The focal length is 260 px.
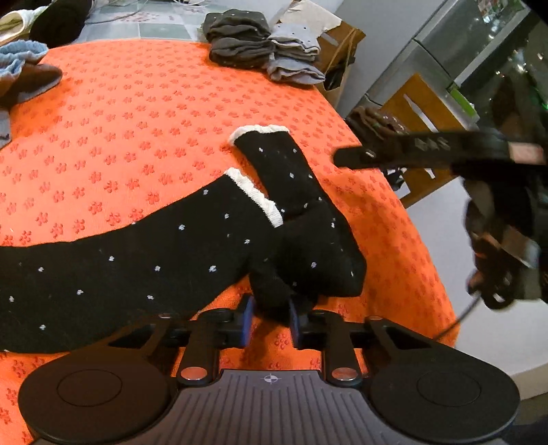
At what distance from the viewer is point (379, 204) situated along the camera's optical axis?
304mm

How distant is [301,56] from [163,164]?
32.1cm

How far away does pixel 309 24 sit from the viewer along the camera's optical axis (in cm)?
80.6

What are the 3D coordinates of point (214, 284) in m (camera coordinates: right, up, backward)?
(-0.036, -0.030, -0.164)

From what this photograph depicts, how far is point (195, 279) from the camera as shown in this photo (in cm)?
15.9

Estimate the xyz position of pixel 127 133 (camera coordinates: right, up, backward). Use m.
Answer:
(-0.131, 0.097, -0.197)

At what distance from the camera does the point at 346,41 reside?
719 mm

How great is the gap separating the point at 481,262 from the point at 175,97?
0.34 m

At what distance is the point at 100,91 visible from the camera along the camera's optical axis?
203mm

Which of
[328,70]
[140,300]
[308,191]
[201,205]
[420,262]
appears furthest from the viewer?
[328,70]

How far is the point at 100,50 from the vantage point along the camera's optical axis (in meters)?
0.24

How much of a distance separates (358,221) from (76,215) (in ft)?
0.87

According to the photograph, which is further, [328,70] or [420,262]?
[328,70]

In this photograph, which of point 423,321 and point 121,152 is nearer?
point 121,152

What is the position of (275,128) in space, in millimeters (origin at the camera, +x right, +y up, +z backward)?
(6, 113, -249)

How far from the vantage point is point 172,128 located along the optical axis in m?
0.22

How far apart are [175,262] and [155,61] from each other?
0.29 m

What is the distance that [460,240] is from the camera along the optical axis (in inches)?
48.13

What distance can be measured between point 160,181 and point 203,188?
0.04 metres

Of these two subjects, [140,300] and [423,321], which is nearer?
[140,300]

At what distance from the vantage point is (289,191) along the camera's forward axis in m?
0.22

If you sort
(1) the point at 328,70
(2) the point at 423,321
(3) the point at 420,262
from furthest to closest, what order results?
(1) the point at 328,70
(3) the point at 420,262
(2) the point at 423,321

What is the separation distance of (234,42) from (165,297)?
0.35 meters
